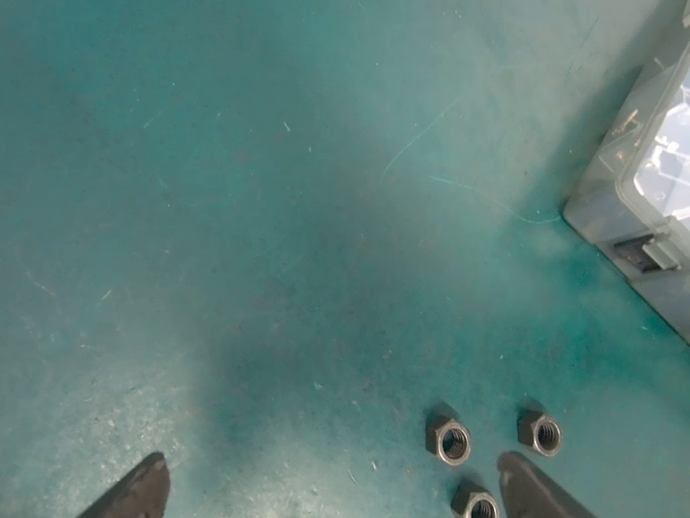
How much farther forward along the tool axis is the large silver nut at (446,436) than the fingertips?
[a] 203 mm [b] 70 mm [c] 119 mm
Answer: b
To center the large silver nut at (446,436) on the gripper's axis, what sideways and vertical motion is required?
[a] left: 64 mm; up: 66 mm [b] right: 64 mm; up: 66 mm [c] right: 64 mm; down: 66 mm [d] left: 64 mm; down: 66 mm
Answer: c
